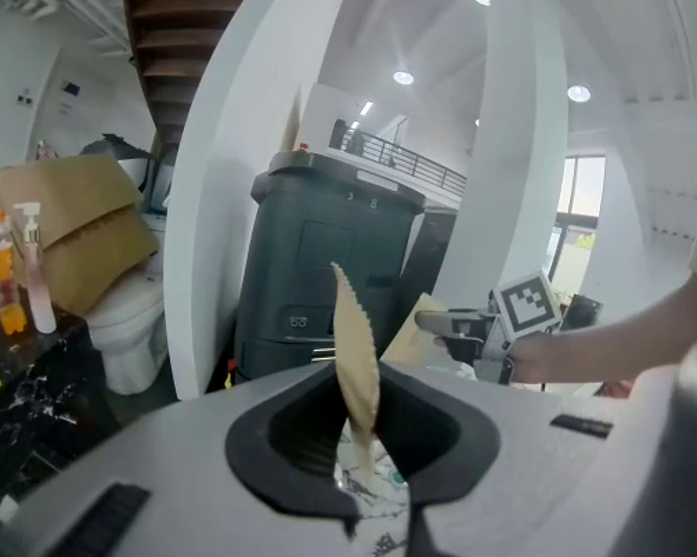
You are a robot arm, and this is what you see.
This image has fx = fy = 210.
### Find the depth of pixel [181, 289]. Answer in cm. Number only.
52.2

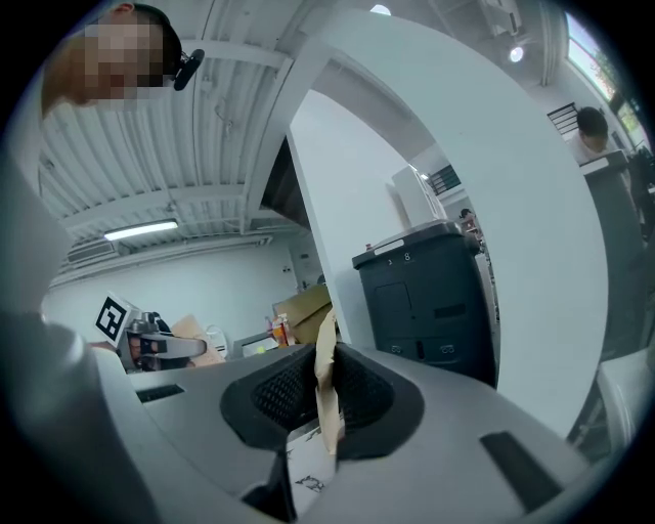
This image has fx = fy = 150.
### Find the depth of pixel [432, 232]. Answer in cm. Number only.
47.4

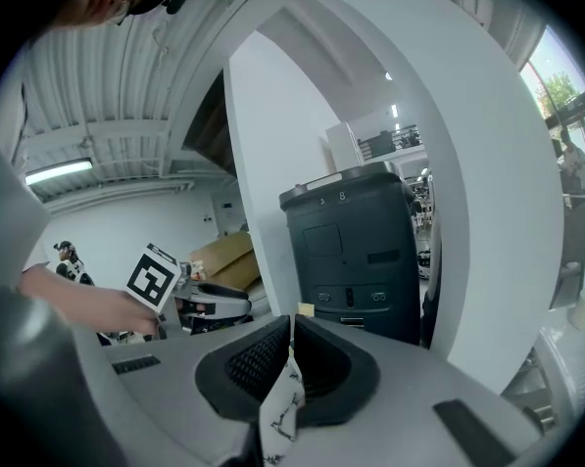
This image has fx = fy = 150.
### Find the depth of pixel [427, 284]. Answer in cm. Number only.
123.3

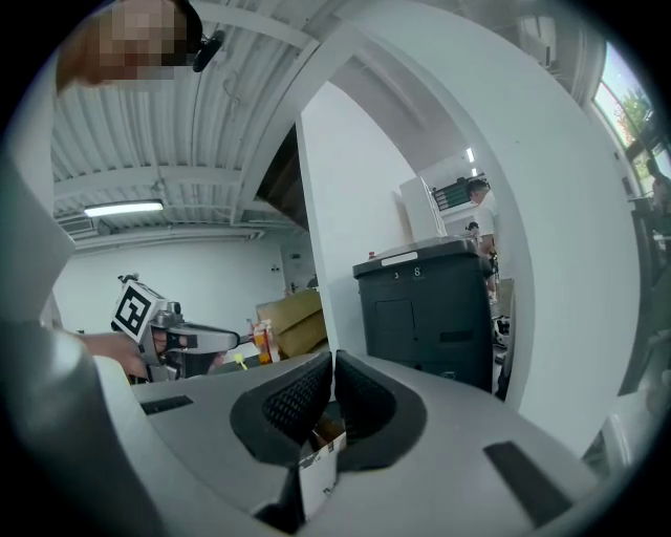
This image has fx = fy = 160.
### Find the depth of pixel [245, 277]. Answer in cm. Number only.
315.0

